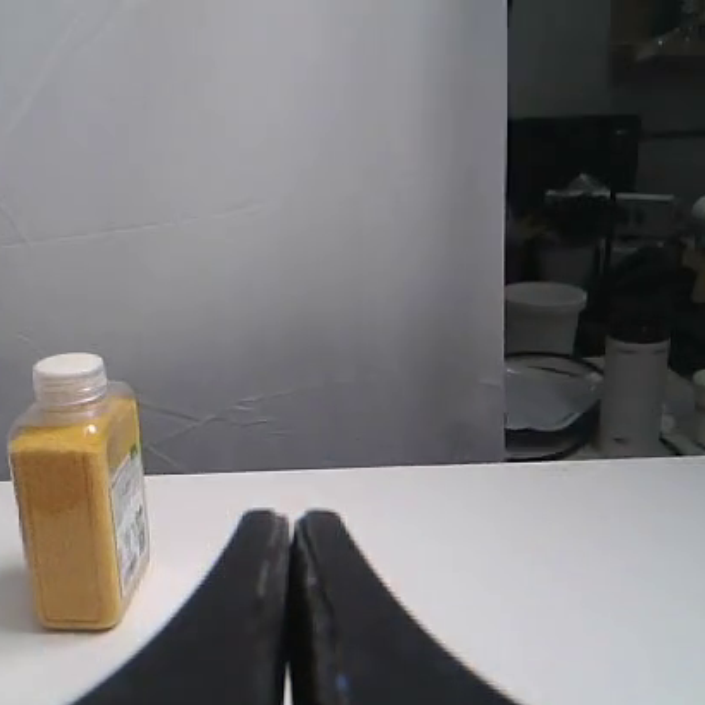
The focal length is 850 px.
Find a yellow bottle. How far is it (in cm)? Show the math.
Pixel: (78, 499)
Edges: (66, 355), (91, 632)
Apparent size = √((91 − 66)² + (632 − 355)²) = 278 px
Real size ≈ 16.6 cm
Distance = focal length × real size ÷ apparent size = 850 × 16.6 ÷ 278 = 50.8 cm
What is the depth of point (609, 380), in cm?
104.6
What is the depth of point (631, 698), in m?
0.44
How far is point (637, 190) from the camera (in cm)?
386.6
